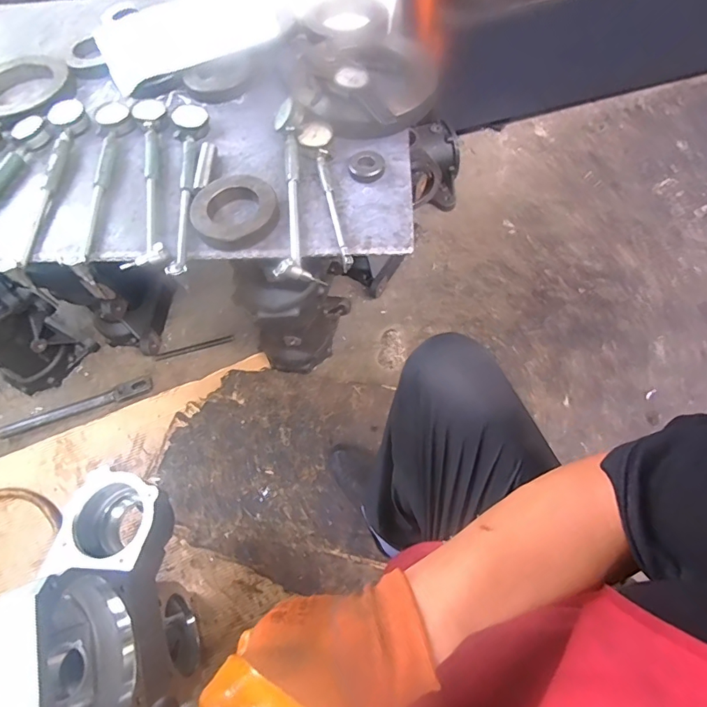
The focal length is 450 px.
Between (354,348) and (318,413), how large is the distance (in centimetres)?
17.9

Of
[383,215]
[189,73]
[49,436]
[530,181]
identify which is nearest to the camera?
[383,215]

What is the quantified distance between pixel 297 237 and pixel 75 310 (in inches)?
25.71

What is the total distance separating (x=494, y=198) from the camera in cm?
126.6

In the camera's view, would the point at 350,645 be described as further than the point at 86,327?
No

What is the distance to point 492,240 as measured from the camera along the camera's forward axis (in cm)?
119.7

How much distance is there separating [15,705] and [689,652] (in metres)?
0.54

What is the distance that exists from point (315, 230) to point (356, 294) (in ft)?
1.70

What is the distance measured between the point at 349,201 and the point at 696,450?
496 mm

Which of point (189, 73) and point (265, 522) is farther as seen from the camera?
point (265, 522)

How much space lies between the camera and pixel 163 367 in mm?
1058

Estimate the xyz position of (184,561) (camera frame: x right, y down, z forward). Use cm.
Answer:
(-33.0, 40.5, 86.8)

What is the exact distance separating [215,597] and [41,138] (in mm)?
835

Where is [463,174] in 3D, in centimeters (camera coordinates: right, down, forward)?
(32.1, -52.3, 129.9)

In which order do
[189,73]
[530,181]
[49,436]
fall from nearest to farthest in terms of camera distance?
[189,73], [49,436], [530,181]

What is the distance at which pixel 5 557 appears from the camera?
2.864ft

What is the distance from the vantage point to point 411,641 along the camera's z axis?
25.5cm

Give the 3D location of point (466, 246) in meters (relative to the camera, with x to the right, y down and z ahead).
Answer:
(0.301, -0.286, 1.188)

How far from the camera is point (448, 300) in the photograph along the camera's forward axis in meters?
1.10

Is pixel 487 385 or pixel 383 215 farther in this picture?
pixel 383 215

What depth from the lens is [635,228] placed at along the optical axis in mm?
1174

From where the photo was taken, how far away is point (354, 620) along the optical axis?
26.8 cm

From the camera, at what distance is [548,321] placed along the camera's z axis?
3.443 feet
